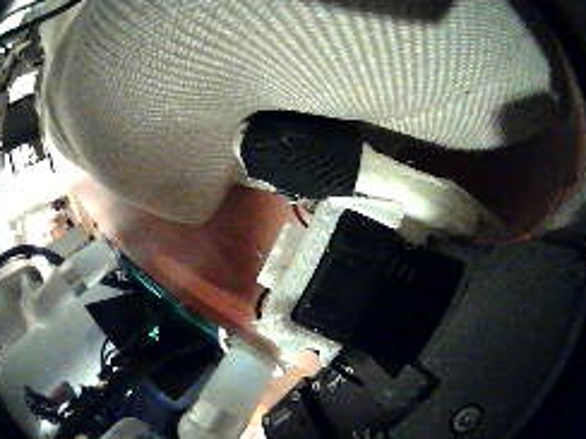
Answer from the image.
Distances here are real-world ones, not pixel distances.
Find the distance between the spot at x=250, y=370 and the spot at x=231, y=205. Around 0.305 metres.
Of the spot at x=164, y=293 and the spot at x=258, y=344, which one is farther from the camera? The spot at x=164, y=293.
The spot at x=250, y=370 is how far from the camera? Around 0.240 metres.
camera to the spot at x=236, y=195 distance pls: Around 0.074 metres.
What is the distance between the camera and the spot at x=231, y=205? Around 0.078 metres.
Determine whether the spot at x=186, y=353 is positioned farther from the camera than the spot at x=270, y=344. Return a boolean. True
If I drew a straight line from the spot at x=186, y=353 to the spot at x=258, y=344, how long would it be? Around 0.372 metres.
